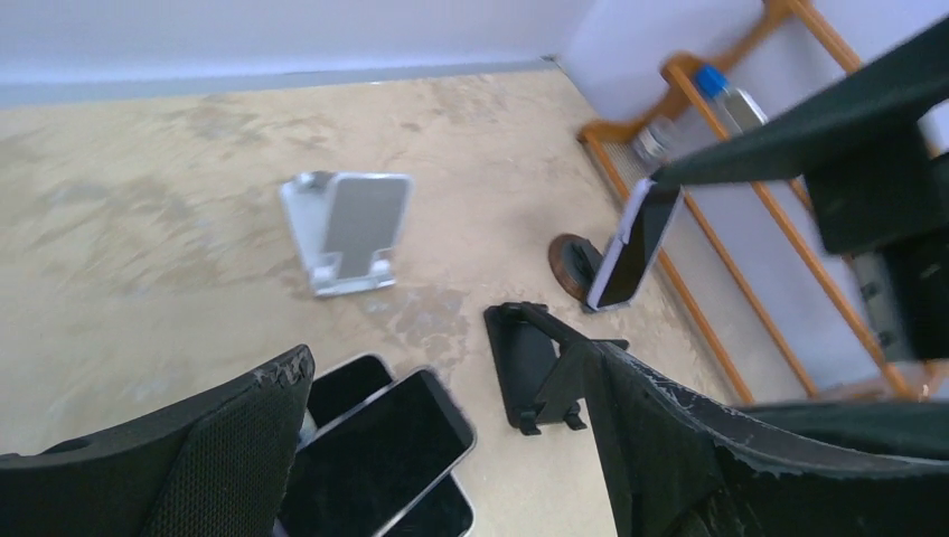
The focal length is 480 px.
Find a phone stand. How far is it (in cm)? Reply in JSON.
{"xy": [558, 379], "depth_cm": 38.4}
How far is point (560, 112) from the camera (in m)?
0.748
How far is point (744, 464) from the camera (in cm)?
6.6
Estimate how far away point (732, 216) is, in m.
0.790
